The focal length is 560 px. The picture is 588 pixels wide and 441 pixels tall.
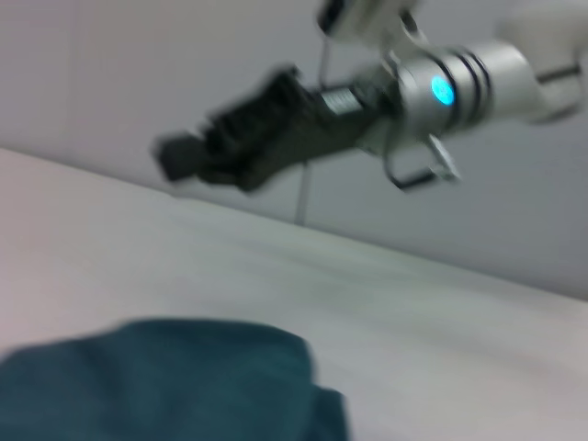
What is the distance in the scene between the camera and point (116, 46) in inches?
33.06

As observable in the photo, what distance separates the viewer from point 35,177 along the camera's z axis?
0.765 metres

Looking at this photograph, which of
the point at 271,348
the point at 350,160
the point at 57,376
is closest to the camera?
the point at 57,376

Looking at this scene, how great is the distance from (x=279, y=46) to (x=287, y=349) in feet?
1.595

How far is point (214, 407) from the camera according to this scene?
0.335 m

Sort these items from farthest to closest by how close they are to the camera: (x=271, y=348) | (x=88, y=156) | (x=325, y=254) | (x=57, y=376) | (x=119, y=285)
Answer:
(x=88, y=156), (x=325, y=254), (x=119, y=285), (x=271, y=348), (x=57, y=376)

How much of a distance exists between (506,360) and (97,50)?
0.707 metres

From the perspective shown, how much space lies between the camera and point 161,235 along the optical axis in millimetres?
629

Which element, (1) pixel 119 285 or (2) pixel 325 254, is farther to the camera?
(2) pixel 325 254

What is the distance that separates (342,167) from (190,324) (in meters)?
0.407

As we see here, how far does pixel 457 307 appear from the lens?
1.900 ft

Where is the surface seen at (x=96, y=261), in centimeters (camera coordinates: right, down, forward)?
(-17.9, 3.5, 52.7)

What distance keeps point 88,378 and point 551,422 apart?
316 mm

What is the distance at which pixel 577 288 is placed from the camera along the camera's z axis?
27.93 inches

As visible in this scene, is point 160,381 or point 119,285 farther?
point 119,285

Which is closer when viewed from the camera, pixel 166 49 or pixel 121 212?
pixel 121 212

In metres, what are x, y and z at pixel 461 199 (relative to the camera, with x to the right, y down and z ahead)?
(0.226, -0.032, 0.732)

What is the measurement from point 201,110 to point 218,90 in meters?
0.040

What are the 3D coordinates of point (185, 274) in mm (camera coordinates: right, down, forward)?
(-98, 47, 533)

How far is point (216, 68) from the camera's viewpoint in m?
0.801

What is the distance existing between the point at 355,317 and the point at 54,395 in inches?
10.59

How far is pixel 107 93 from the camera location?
2.824 feet

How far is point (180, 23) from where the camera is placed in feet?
2.634
